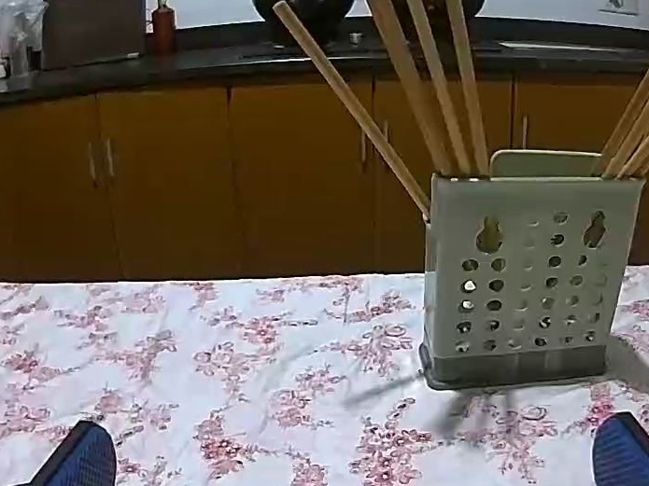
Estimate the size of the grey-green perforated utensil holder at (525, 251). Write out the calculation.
Real size ≈ 16.0 cm
Edge pixels: (526, 384), (537, 151)
Apparent size = sqrt((537 - 526)^2 + (384 - 151)^2) = 233 px
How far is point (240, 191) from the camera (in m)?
1.57
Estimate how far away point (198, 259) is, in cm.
164.4
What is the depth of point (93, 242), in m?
1.61
